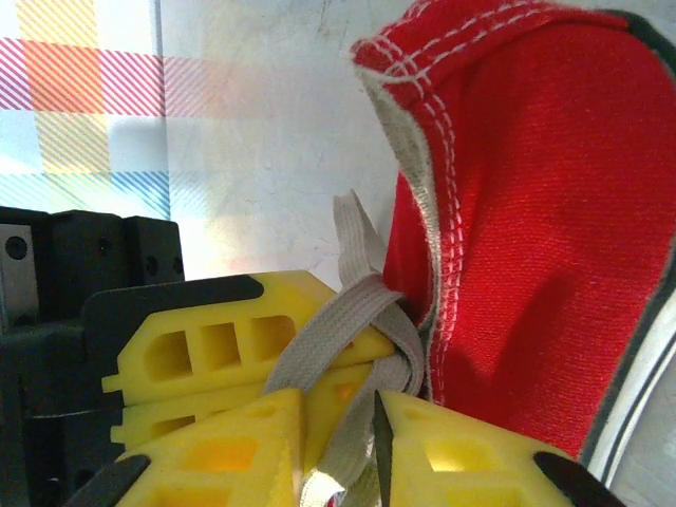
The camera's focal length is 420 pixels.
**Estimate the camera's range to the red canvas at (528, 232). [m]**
0.073 m

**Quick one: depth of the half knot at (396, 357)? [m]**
0.101 m

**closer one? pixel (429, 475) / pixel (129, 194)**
Pixel (429, 475)

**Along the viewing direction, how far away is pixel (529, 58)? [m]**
0.064 m

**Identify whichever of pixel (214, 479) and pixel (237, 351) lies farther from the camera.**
Pixel (237, 351)

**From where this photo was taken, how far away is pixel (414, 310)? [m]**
0.101 m

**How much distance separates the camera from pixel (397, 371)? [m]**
0.100 m

